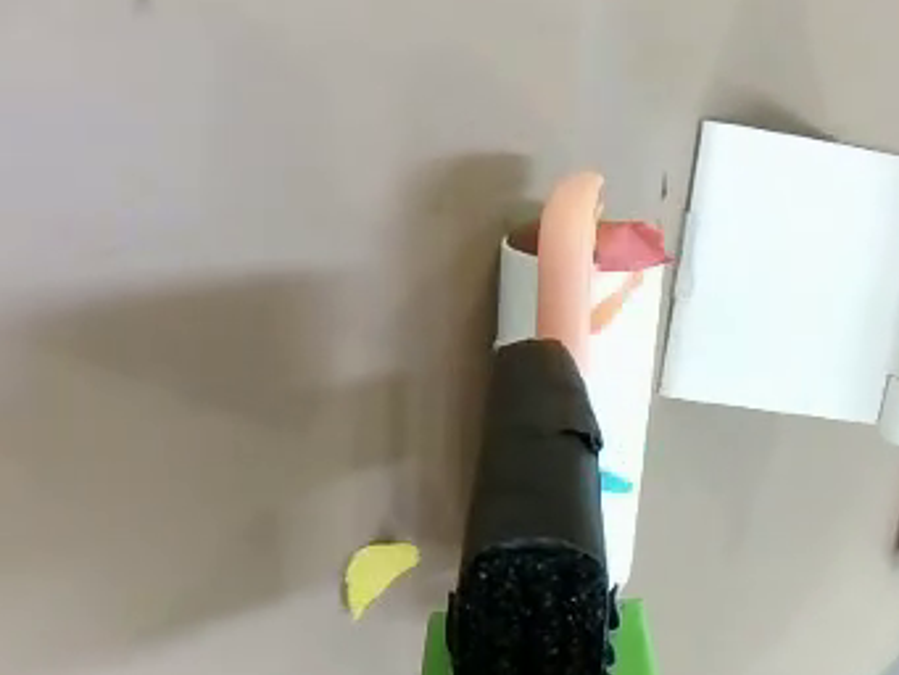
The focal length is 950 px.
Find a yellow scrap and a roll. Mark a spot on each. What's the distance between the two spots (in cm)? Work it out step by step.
Yellow scrap: pixel (378, 581), depth ≈ 26.2 cm
Roll: pixel (626, 378), depth ≈ 31.9 cm
Difference across the image ≈ 9.6 cm
Depth difference = 31.9 - 26.2 = 5.7 cm
Total distance = √(difference across the image² + depth difference²) = √(9.6² + 5.7²) = 11.2 cm
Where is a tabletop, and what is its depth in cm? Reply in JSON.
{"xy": [51, 143], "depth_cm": 15.6}
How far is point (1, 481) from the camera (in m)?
0.168
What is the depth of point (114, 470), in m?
0.188
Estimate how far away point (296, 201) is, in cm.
20.3
